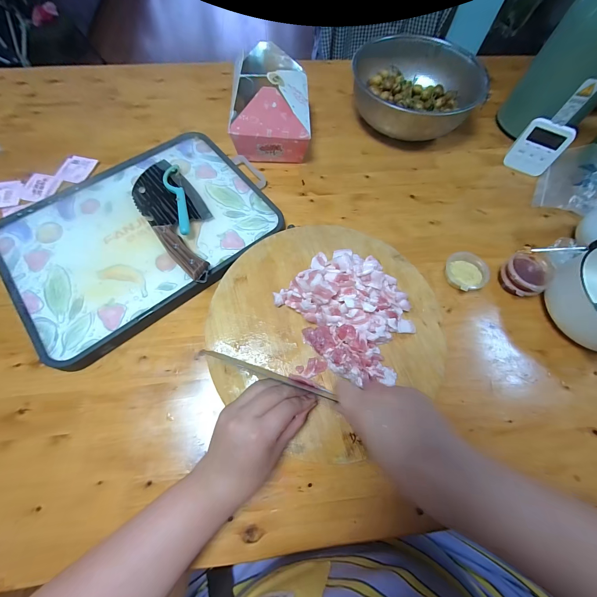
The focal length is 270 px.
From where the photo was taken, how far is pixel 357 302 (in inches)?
13.57

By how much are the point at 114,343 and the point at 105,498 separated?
0.585 feet

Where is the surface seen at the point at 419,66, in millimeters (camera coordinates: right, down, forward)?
(273, -524, 609)

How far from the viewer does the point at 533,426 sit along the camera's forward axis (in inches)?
13.76

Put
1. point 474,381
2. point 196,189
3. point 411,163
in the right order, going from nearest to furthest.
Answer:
point 474,381 < point 196,189 < point 411,163

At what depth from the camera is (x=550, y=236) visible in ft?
1.544

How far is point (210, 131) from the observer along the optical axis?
55.0 cm

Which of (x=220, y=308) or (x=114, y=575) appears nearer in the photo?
(x=114, y=575)

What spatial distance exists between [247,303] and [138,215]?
240 millimetres

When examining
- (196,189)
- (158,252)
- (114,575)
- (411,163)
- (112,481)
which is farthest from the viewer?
(411,163)

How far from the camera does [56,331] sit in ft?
1.183

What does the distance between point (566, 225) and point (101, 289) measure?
2.548 feet

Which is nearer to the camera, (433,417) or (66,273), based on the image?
(433,417)

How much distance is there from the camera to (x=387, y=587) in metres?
0.251

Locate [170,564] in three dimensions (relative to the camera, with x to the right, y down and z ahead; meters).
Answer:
(-0.117, 0.243, 0.248)

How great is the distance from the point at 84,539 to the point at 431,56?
0.994 meters

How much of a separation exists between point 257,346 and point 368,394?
157mm

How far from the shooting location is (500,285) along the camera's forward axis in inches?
16.81

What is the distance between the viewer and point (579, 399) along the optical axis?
361mm

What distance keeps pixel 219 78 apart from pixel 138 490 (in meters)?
0.785

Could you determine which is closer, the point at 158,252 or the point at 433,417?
the point at 433,417

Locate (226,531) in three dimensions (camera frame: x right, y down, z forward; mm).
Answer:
(-79, 258, 300)

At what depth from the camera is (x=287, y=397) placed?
29.0cm
